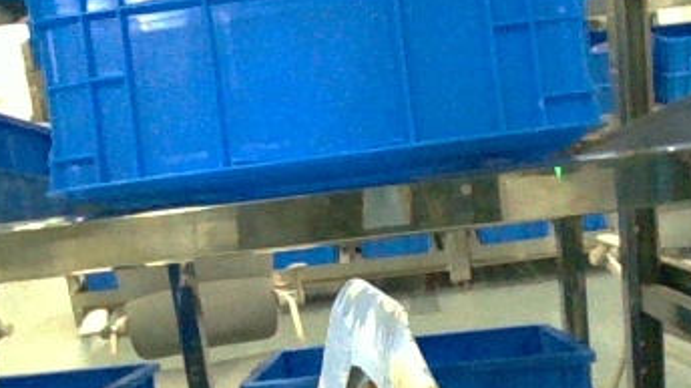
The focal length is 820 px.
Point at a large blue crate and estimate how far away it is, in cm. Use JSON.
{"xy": [400, 51], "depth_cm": 56.8}
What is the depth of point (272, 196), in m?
0.606
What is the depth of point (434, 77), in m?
0.570
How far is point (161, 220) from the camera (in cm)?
57.4
